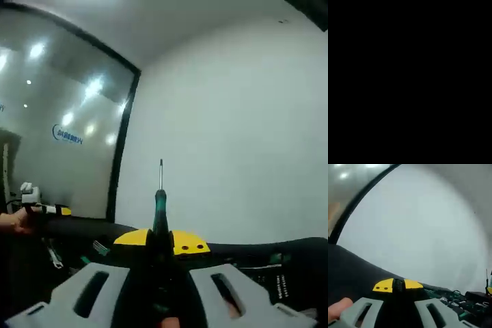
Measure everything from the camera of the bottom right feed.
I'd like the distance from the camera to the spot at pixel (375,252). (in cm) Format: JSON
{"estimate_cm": 54.9}
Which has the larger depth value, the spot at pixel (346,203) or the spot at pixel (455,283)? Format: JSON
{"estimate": "spot at pixel (455,283)"}
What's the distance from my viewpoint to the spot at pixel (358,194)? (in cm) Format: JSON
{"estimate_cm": 46.3}
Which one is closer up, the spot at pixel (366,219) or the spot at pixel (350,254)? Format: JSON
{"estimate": "spot at pixel (350,254)"}
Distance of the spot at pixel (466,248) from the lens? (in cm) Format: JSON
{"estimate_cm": 92.4}
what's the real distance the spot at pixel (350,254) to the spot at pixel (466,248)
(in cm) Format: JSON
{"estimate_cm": 131.4}
